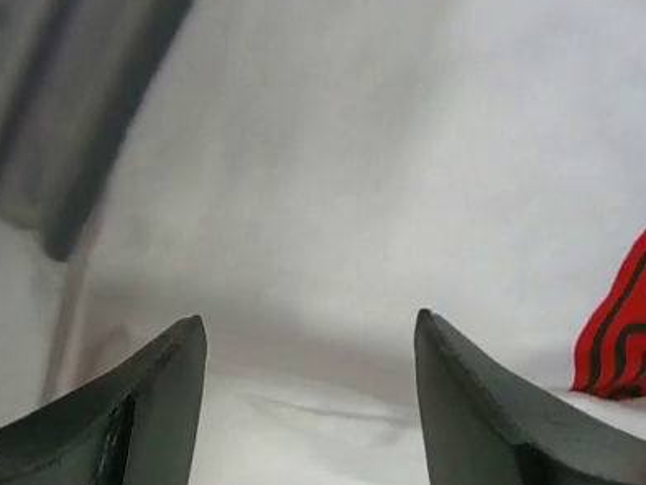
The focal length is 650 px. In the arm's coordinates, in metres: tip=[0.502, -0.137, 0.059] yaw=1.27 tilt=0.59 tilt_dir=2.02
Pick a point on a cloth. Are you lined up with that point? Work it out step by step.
Cloth: at (321, 392)
Going straight down, the gripper lands at: (238, 245)
Error right in the image ≈ 0.028 m
Error up in the image ≈ -0.067 m
Image right, in the arm's axes = (cos(yaw), sin(yaw)) = (cos(1.27), sin(1.27)) = (0.296, 0.955)
Image up, in the arm's axes = (-sin(yaw), cos(yaw)) = (-0.955, 0.296)
Move = error right × image right + error up × image up = 0.028 × (0.296, 0.955) + (-0.067) × (-0.955, 0.296) = (0.072, 0.007) m
Target = tip + move = (0.502, -0.137) + (0.072, 0.007) = (0.574, -0.130) m
Distance to move = √(0.072² + 0.007²) = 0.072 m
Lined up (within 0.02 m)? 0.072 ≥ 0.02, so no
